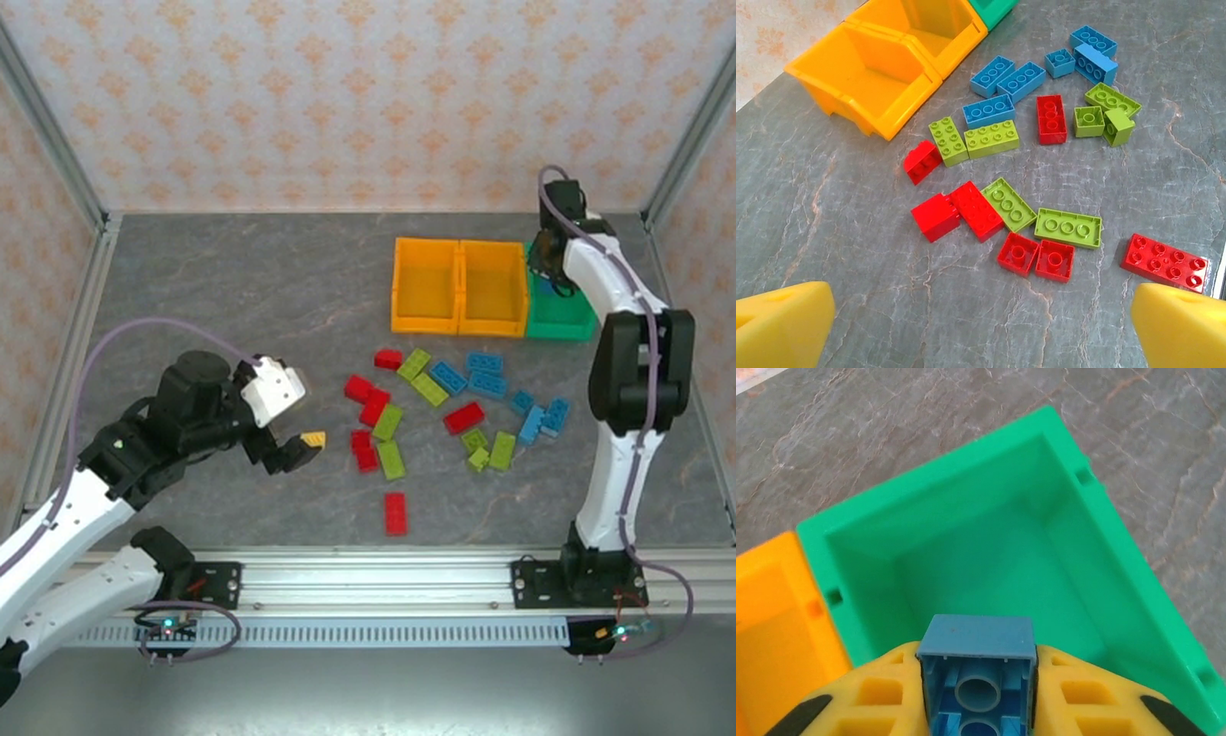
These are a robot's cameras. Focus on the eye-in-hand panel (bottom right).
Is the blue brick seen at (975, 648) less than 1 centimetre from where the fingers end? No.
